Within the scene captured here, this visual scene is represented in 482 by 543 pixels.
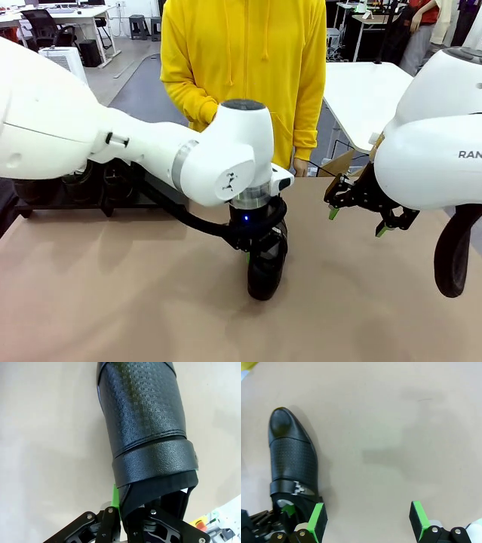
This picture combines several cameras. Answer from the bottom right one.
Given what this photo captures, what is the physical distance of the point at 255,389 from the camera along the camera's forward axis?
326 mm

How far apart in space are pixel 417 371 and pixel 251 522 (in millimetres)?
381

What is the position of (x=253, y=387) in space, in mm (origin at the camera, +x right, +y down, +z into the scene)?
(-289, -177, 326)

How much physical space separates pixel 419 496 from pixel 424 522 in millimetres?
219

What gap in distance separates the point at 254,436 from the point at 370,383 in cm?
32.1

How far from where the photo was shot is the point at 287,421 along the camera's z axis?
0.925 ft

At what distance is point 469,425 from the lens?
9.94 inches

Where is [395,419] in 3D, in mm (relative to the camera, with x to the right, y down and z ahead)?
(62, -60, 280)

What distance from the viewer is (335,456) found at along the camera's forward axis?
1.037 feet

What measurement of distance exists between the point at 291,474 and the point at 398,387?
248 mm

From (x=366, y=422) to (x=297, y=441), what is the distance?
13.5cm

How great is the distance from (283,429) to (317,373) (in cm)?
13.4

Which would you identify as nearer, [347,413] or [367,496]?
[347,413]

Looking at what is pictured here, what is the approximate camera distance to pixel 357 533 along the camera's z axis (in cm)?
34.5

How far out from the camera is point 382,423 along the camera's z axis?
0.287 meters

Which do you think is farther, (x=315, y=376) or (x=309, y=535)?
(x=315, y=376)

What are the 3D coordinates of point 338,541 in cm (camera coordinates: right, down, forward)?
(-6.2, 23.1, 36.2)

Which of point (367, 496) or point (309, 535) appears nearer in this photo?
point (309, 535)

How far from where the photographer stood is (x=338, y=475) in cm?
32.3

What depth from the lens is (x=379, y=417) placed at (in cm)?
28.6

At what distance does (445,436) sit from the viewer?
267 mm
